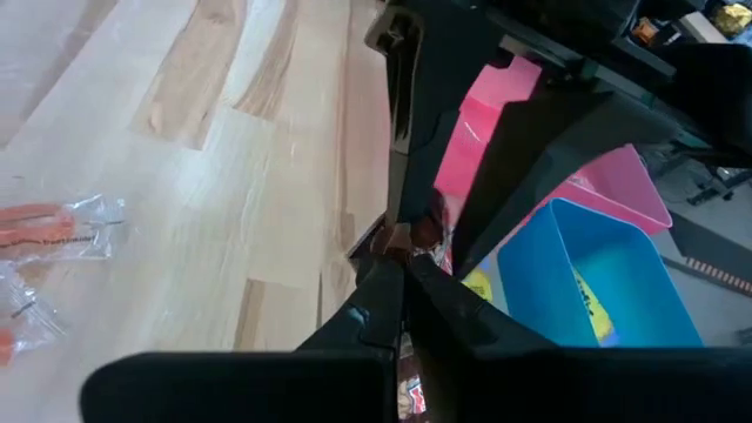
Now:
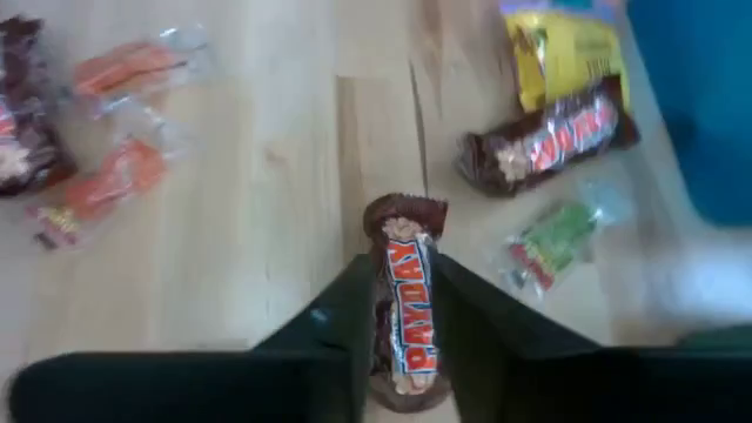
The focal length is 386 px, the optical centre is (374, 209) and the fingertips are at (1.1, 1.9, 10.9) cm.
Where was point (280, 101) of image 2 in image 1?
[182, 297]
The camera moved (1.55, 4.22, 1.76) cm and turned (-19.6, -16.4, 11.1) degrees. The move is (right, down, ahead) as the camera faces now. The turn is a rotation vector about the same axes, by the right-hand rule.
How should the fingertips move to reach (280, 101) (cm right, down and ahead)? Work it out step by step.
Same point in image 1: (182, 297)
Lens distortion: small
Without the rotation = (182, 297) rotated by (19.6, 16.4, -11.1) degrees = (315, 183)
Parallax in y = 183 - 101 = 82 px
Pixels from centre = 183 - 209 = -26 px
Depth = (focal length × move down - pixels from centre × move ahead) / parallax = (386 × 4.22 - (-26) × 1.76) / 82 = (1628.92 - (-45.76)) / 82 = 1674.68 / 82 = 20.4 cm
Right of the camera = (x - centre x) × depth / focal length = (280 - 374) × 20.4 / 386 = -5.0 cm
Down from the camera = (y - centre y) × depth / focal length = (101 - 209) × 20.4 / 386 = -5.7 cm
Offset = (right, down, depth) - fingertips = (-5.0, -5.7, 20.4) - (1.1, 1.9, 10.9) = (-6.1, -7.6, 9.5) cm
If I closed now, would that point be between the fingertips? no
